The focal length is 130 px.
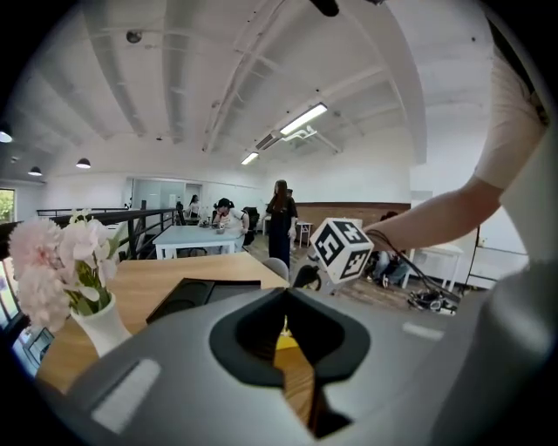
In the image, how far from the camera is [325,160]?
365.3 centimetres

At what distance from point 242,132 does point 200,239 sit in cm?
392.4

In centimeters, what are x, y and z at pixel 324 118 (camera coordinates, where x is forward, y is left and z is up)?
(254.0, -99.4, 246.4)

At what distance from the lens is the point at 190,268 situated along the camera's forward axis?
0.594 m

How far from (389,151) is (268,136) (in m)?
2.902

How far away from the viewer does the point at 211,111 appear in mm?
2525

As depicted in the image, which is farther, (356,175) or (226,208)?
(356,175)

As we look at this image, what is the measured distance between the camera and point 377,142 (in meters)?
2.436

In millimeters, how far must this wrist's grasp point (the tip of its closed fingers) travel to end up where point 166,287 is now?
589

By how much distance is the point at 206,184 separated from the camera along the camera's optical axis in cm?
513.2

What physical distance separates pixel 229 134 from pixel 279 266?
4.730 m

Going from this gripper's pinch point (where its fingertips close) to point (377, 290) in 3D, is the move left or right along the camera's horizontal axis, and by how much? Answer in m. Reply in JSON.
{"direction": "right", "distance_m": 1.510}

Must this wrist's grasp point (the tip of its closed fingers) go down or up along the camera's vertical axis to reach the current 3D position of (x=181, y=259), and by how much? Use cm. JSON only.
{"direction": "down", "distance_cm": 17.2}

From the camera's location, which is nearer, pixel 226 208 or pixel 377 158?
pixel 226 208

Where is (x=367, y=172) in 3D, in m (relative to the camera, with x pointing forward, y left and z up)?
(2.741, -2.048, 1.218)

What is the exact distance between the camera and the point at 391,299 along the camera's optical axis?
142.9 cm

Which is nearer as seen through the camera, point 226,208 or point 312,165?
point 226,208

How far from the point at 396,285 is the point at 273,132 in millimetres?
4091

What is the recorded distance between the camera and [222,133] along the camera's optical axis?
11.966 ft

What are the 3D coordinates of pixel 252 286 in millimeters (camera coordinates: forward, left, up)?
(394, 97, -203)

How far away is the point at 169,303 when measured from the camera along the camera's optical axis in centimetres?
23.5

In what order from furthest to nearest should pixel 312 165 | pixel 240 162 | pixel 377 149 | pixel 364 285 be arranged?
pixel 240 162
pixel 312 165
pixel 377 149
pixel 364 285

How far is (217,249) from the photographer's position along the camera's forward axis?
2143 mm

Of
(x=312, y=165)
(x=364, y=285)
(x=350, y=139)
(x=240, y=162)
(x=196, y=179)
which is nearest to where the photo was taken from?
(x=364, y=285)

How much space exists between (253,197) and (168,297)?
6.234m

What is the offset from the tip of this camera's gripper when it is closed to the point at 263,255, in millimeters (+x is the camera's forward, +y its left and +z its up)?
(3066, 471, -751)

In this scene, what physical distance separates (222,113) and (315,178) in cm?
318.0
